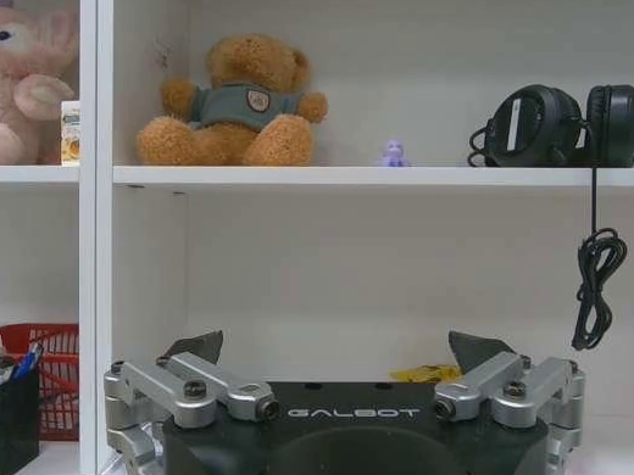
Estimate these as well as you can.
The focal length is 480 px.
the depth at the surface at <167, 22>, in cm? 65.6
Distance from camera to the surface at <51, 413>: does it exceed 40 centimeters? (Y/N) Y
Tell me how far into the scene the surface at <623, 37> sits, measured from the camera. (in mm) 698
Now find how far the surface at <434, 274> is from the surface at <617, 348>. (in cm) 29.6
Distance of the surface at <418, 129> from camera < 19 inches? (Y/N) N
